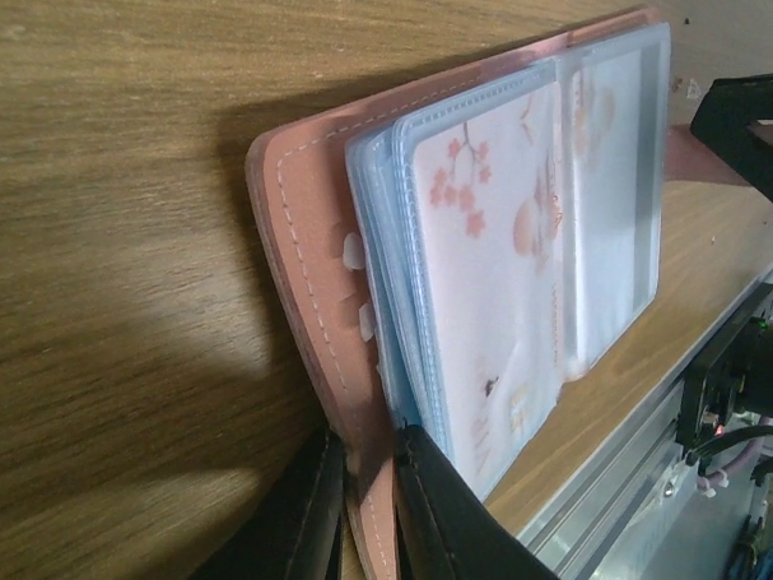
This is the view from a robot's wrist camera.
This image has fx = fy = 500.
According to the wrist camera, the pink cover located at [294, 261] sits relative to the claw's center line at 0.042 metres up.
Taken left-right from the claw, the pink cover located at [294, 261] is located 0.011 metres to the left.
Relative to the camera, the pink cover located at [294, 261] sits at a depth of 0.076 metres.
